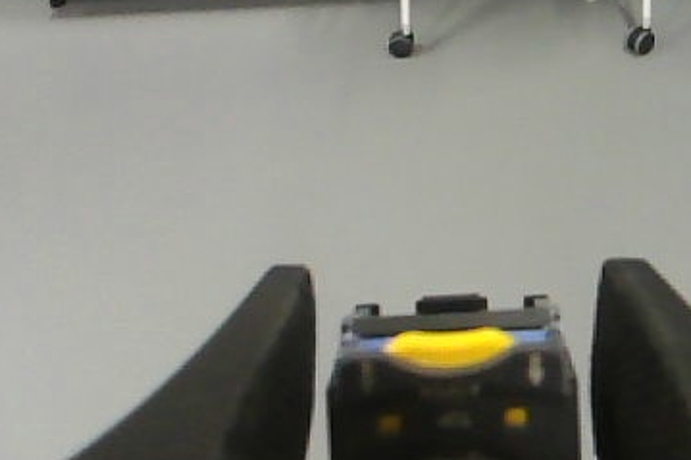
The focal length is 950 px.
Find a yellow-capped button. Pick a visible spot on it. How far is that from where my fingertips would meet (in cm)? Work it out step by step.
Where the fingertips would meet: at (461, 327), depth ≈ 12.0 cm
Yellow-capped button: at (464, 347), depth ≈ 10.6 cm
Forward = object depth - fingertip depth = 10.6 - 12.0 = -1.4 cm
Right of the fingertips ≈ 0.0 cm
Down from the fingertips ≈ -0.1 cm
Distance = √(forward² + right² + down²) = √((-1.4)² + 0.0² + (-0.1)²) = 1.4 cm
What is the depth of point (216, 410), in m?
0.082
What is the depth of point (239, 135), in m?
1.810
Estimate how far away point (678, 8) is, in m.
2.020
